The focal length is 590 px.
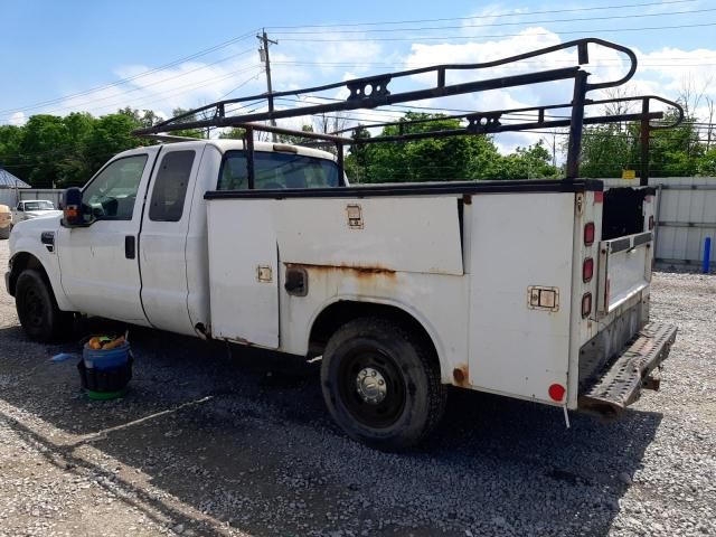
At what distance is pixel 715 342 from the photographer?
6672 millimetres

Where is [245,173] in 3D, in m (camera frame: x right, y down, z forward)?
(-0.98, -0.83, 5.18)

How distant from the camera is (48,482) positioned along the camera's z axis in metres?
3.68

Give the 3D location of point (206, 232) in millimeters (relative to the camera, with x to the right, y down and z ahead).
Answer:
(-1222, -293, 4773)

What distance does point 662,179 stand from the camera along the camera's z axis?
45.5 feet

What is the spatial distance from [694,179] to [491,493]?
41.0 feet

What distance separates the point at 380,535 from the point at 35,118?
267 feet

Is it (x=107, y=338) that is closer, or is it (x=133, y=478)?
(x=133, y=478)

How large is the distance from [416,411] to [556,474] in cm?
95

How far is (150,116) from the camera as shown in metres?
78.1

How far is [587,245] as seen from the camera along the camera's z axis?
319 cm

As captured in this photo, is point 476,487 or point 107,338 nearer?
point 476,487

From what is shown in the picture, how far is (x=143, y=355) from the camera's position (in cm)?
639

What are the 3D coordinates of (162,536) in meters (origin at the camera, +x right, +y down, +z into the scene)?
(-1.02, 1.41, 3.11)

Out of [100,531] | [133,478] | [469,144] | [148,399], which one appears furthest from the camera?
[469,144]

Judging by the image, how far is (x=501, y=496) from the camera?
345 cm

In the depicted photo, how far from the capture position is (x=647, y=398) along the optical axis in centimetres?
498

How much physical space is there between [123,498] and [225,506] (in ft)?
2.10

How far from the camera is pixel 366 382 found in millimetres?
4004

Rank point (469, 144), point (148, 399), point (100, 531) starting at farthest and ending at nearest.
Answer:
point (469, 144) > point (148, 399) > point (100, 531)

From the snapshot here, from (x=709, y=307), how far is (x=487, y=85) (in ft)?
23.7

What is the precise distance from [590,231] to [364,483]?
6.50 ft

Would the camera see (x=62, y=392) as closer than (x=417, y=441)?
No
